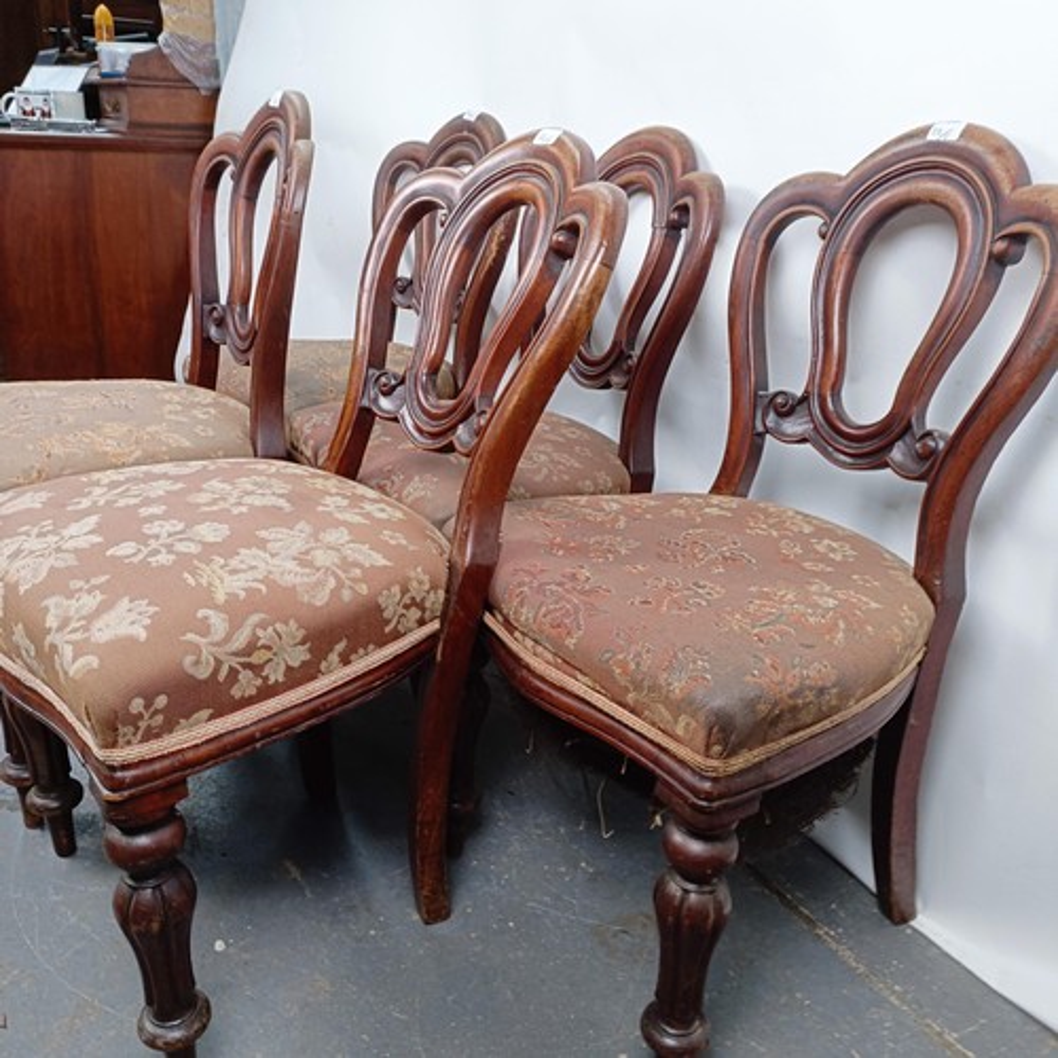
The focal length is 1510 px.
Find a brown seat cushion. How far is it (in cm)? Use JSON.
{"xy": [707, 616], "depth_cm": 148.3}
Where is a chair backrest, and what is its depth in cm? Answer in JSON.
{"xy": [513, 329], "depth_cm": 161.5}
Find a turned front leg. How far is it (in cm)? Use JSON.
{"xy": [688, 934], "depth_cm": 148.5}
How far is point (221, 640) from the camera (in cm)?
144.1
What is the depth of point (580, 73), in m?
2.285
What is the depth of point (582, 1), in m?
2.250
